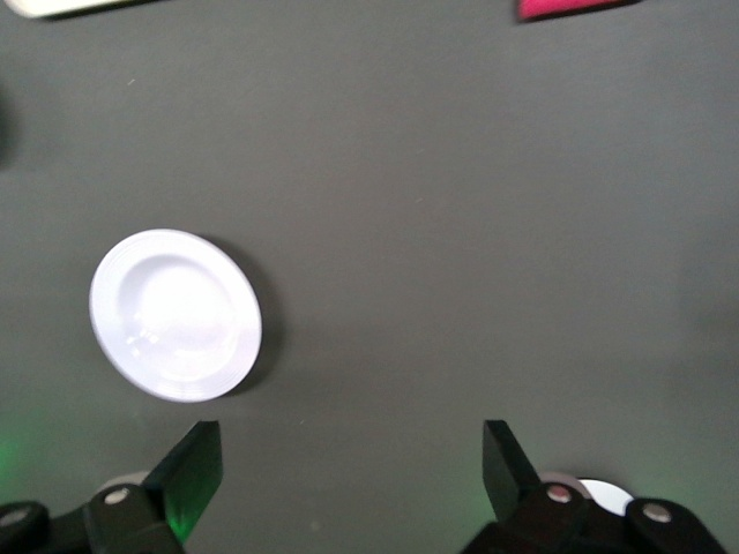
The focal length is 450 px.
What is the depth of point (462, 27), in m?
0.447
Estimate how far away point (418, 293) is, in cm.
52.5
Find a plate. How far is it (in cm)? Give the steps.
Position in the image: (176, 316)
Edge pixels: (110, 250), (241, 381)
Size in the image = sqrt((241 - 110)**2 + (381 - 250)**2) = 185 px
Actual size ~ 22.1 cm
Distance from the camera = focal length * actual size / size in the image = 450 * 22.1 / 185 = 53.8 cm
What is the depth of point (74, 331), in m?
0.607
